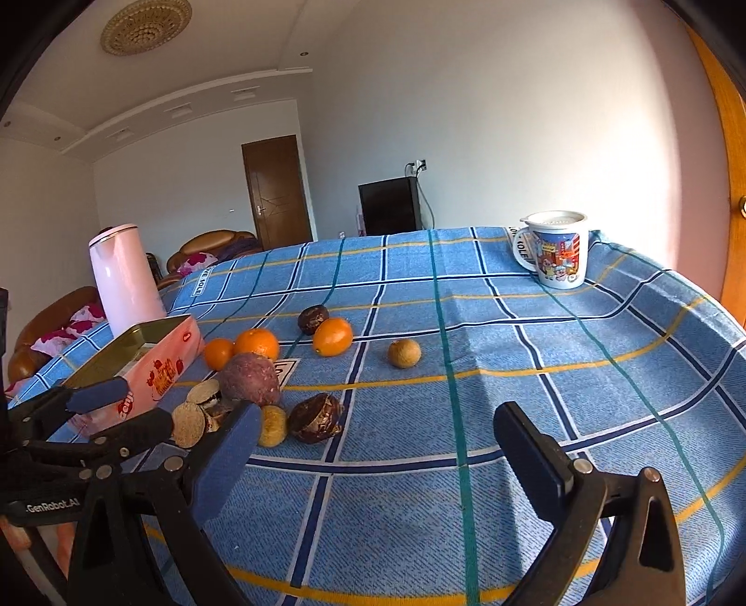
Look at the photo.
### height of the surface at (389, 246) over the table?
42 mm

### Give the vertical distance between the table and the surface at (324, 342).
16 mm

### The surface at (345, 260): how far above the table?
29 mm

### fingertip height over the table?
51 mm

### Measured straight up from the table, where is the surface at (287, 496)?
0 mm

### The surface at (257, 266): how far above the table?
39 mm

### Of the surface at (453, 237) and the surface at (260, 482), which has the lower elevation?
the surface at (260, 482)

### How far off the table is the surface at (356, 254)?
34 mm

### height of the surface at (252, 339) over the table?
29 mm

